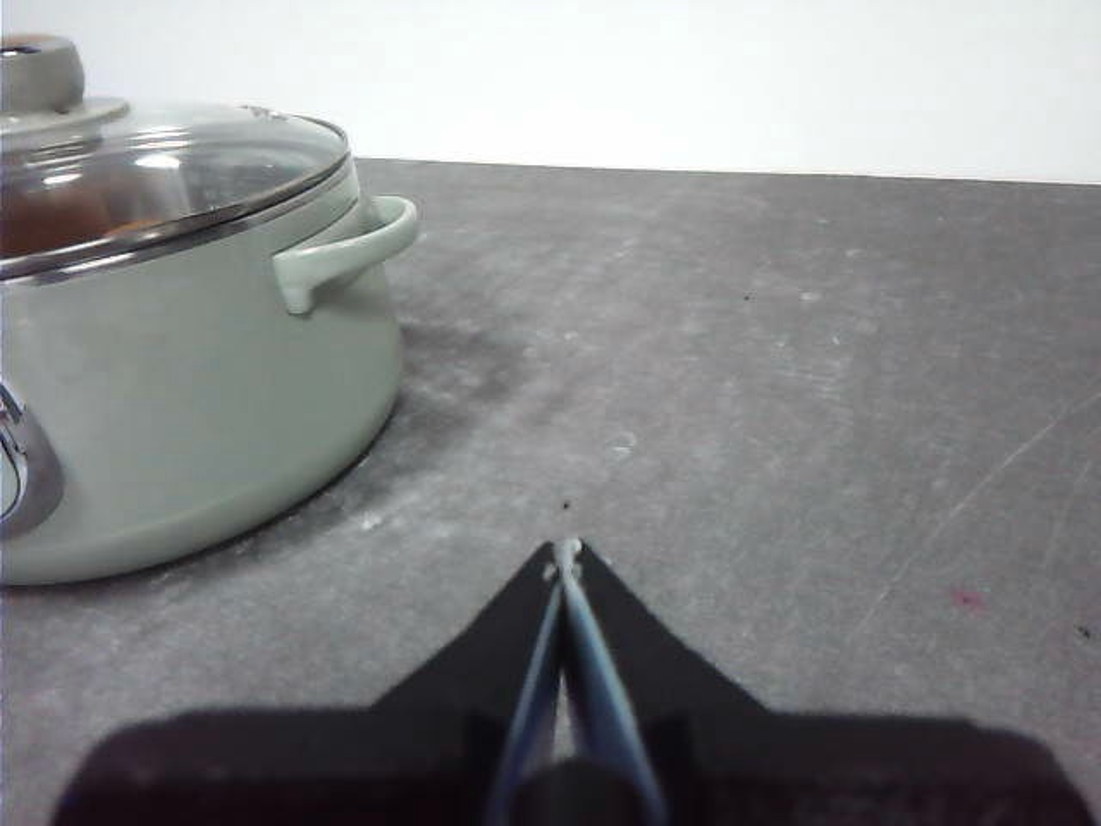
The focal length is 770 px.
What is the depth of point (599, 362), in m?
0.456
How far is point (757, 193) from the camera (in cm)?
70.1
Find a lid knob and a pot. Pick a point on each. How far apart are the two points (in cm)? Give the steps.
Lid knob: at (40, 69), depth ≈ 29.7 cm
Pot: at (200, 357), depth ≈ 27.9 cm
Offset across the image ≈ 13.3 cm
Depth offset = 29.7 − 27.9 = 1.8 cm
Total distance = √(offset across the image² + depth offset²) = √(13.3² + 1.8²) = 13.4 cm
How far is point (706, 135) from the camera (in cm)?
76.1
